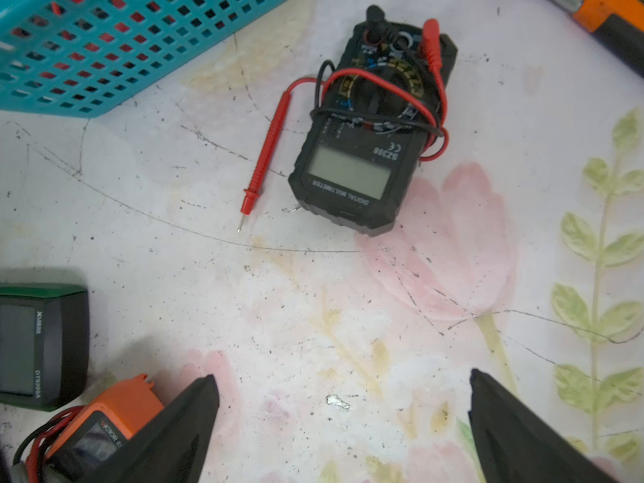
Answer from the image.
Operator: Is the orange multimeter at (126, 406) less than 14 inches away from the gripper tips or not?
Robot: Yep
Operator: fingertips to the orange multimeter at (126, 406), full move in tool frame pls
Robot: Left by 5.6 inches, then down by 3.4 inches, then forward by 2.0 inches
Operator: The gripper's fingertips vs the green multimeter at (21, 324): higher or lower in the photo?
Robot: Lower
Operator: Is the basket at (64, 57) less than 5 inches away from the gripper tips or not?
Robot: Nope
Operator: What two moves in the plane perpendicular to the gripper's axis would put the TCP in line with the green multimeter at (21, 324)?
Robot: Left by 9.4 inches, then down by 2.3 inches
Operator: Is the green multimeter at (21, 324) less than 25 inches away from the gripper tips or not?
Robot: Yep
